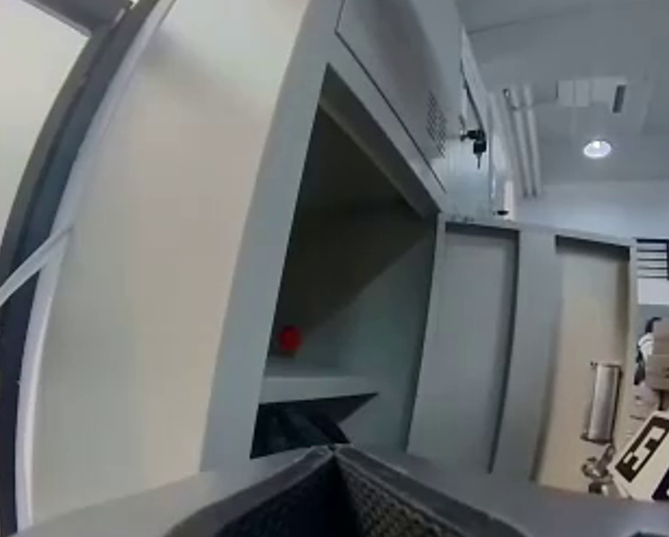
### Distance from the spot at (85, 229) to the spot at (248, 118)? In inches, please.
12.3

### If I drew a straight line from the spot at (114, 409) to the spot at (192, 322), how long would it be? In inches, please.
4.5

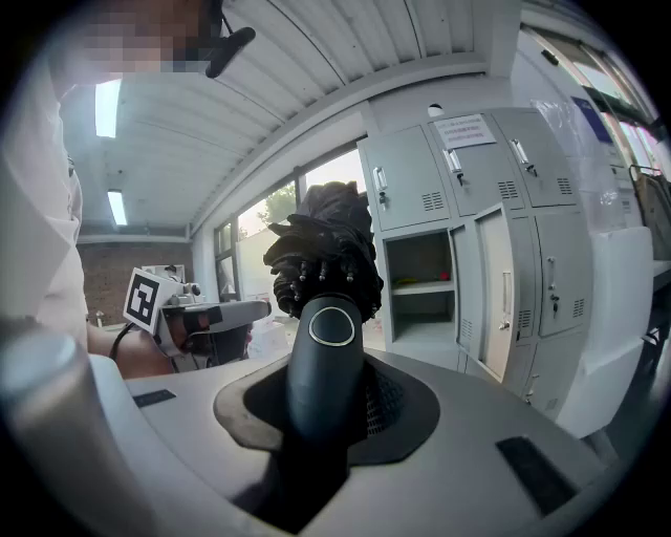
### Distance from the spot at (244, 188) to the spot at (404, 176)? In inches, please.
88.7

### If I drew a straight line from the spot at (206, 278) to the spot at (425, 243), how long would it be? In inches, please.
146.8

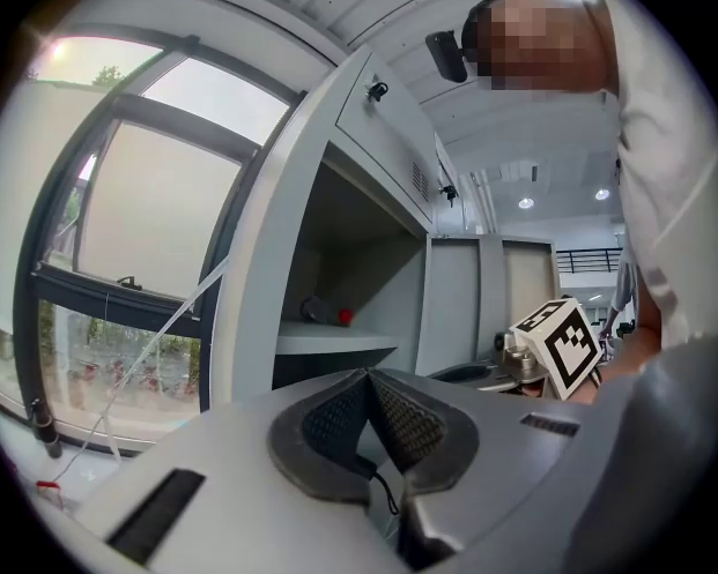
### Distance from the spot at (359, 143) to the spot at (473, 141)? In inches, please.
77.3

### If I drew a straight line from the spot at (510, 213) to the spot at (399, 191), how long would it be? In inches, please.
280.3

